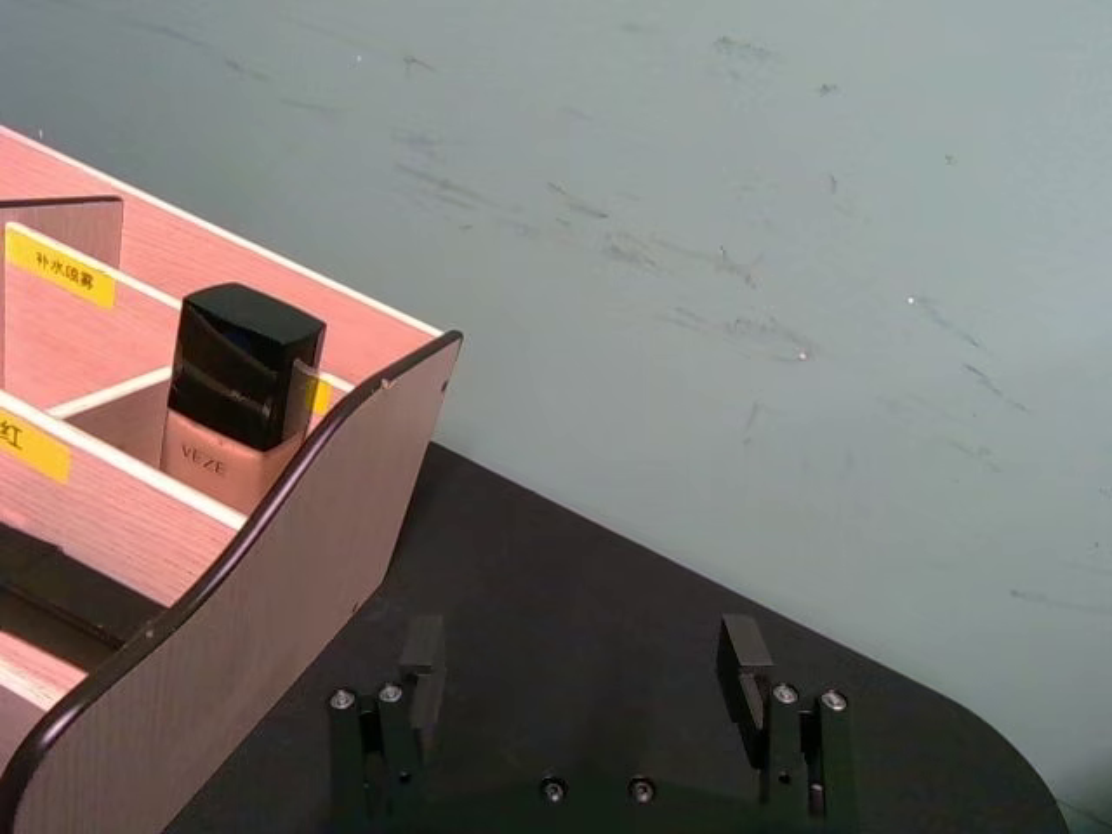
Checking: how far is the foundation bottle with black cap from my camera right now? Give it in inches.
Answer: Approx. 8.2 in.
